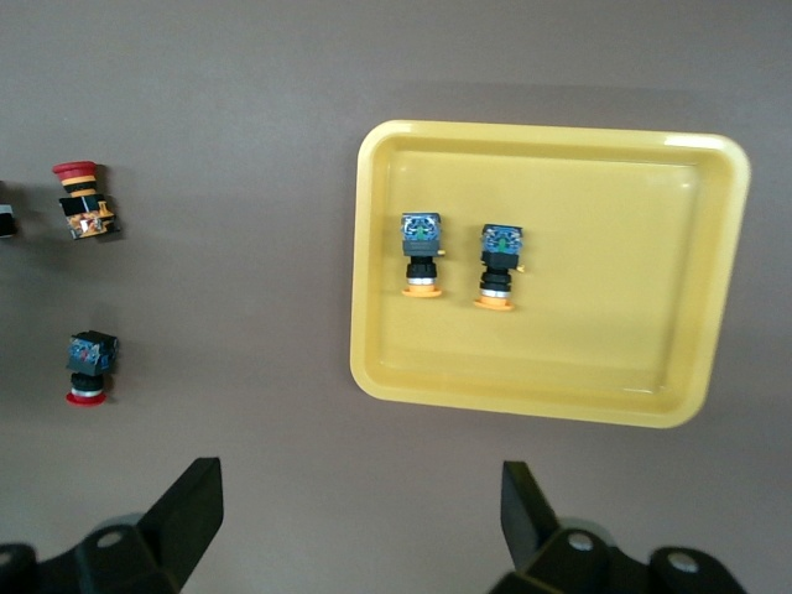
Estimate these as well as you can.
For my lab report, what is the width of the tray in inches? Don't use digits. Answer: thirteen inches
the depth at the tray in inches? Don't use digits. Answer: seventeen inches
